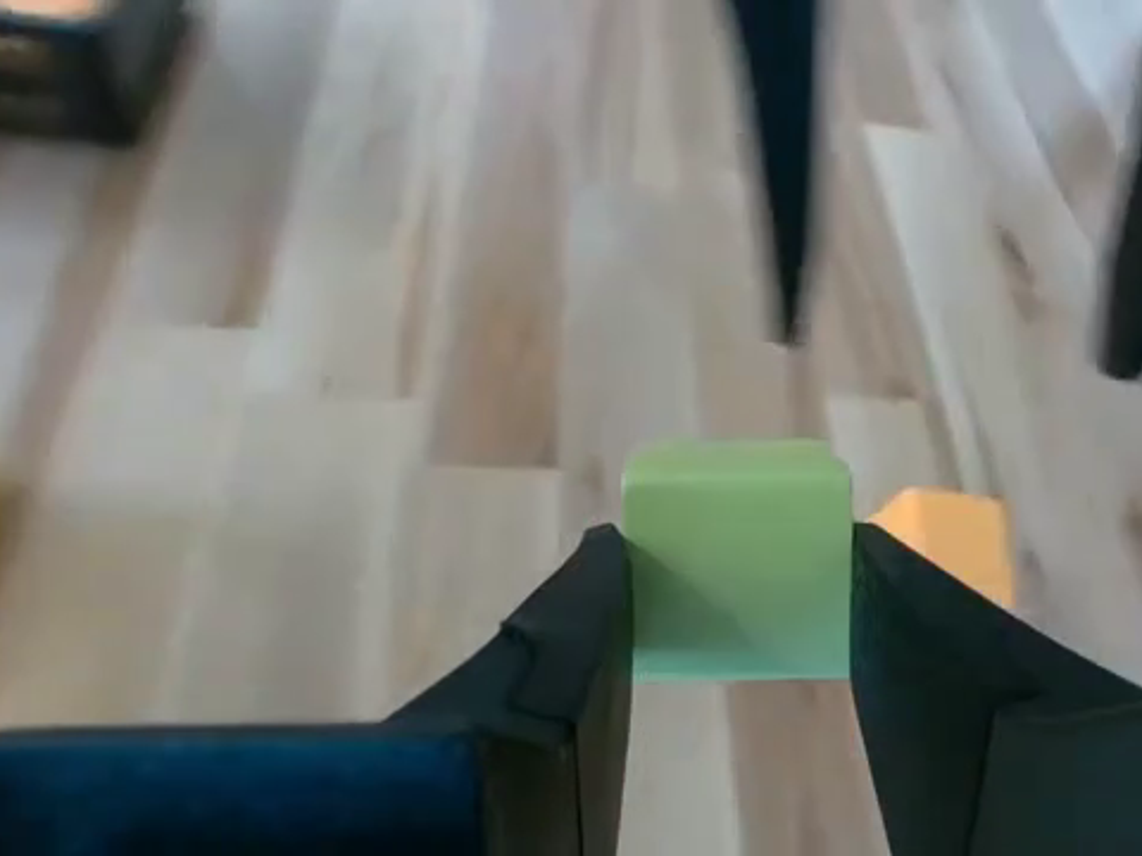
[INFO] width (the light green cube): 0.03 m
